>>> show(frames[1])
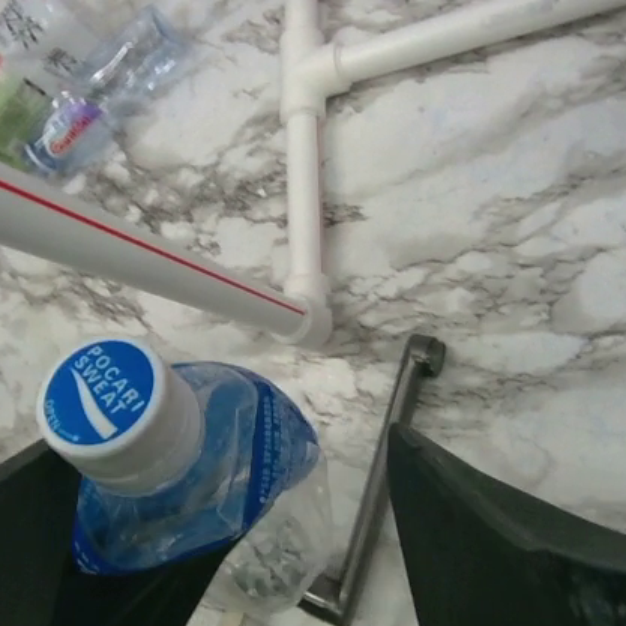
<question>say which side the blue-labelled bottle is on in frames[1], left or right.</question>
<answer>left</answer>
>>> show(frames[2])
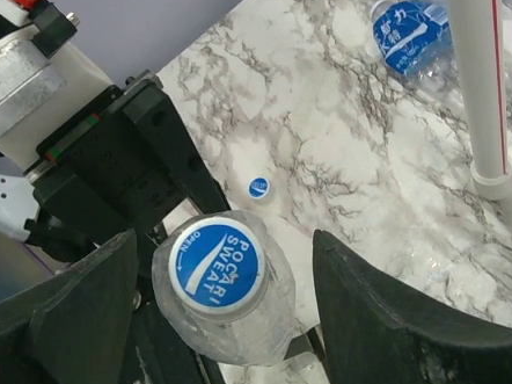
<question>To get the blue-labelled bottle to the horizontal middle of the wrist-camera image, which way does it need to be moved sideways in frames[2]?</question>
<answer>left</answer>
